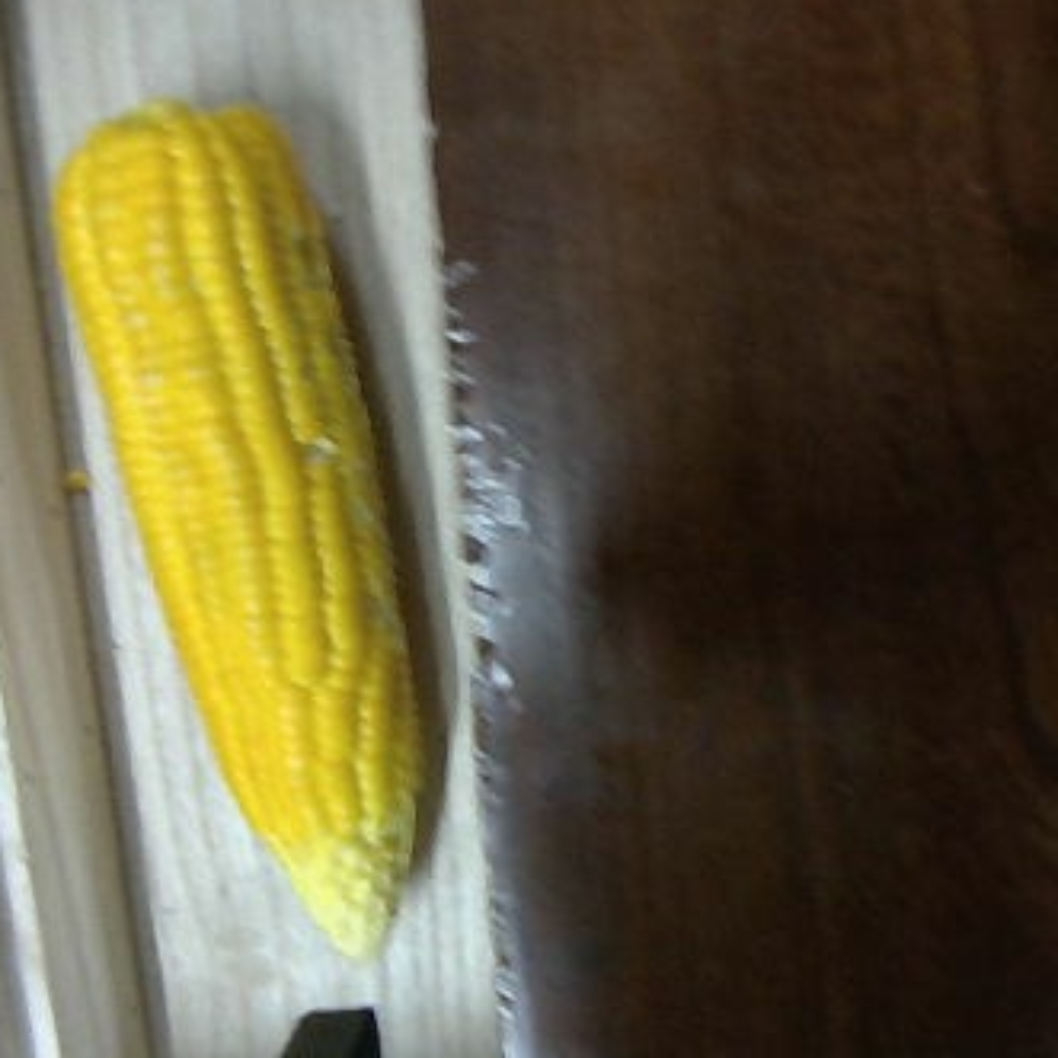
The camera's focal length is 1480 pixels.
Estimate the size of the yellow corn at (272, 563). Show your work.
Actual size: about 18.5 cm
Edge pixels: (157, 102), (370, 955)
Size in the image = sqrt((370 - 157)^2 + (955 - 102)^2) = 879 px
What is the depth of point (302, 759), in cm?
29.8
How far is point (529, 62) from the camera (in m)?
0.170
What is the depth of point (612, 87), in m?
0.170
